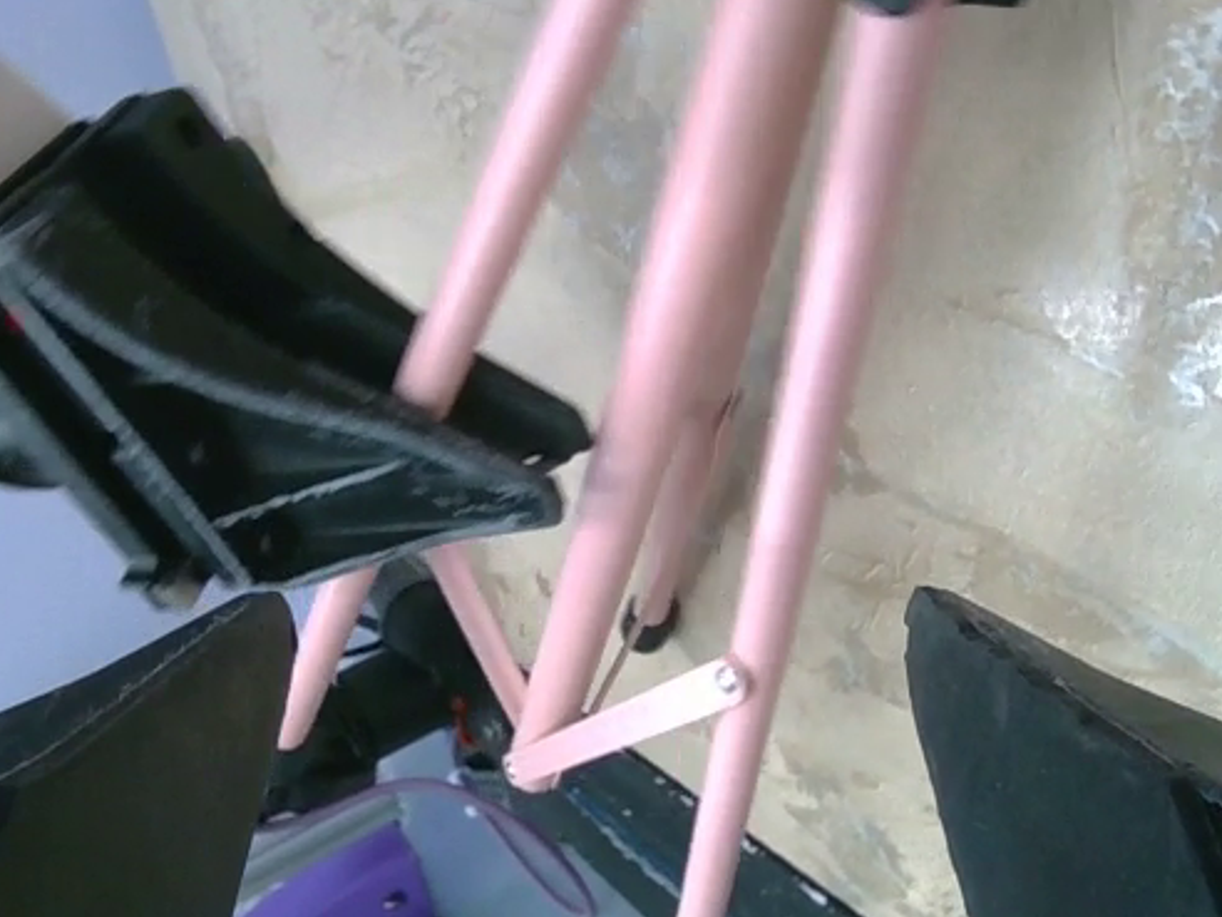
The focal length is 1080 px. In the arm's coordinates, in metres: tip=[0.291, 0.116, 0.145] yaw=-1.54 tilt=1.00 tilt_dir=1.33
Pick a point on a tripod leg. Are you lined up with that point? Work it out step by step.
Tripod leg: pixel (892, 41)
Going straight down, the gripper lands at: (1170, 397)
Offset right in the picture ≈ -0.023 m
Offset up in the picture ≈ 0.070 m
Picture right, in the arm's axes = (cos(yaw), sin(yaw)) = (cos(-1.54), sin(-1.54)) = (0.031, -1.000)
Picture up, in the arm's axes = (-sin(yaw), cos(yaw)) = (1.000, 0.031)
Move = offset right × picture right + offset up × picture up = -0.023 × (0.031, -1.000) + 0.070 × (1.000, 0.031) = (0.069, 0.025) m
New position = tip + move = (0.291, 0.116) + (0.069, 0.025) = (0.360, 0.141) m
Length of the move = √(0.069² + 0.025²) = 0.073 m
Lined up (within 0.02 m)? 0.073 ≥ 0.02, so no
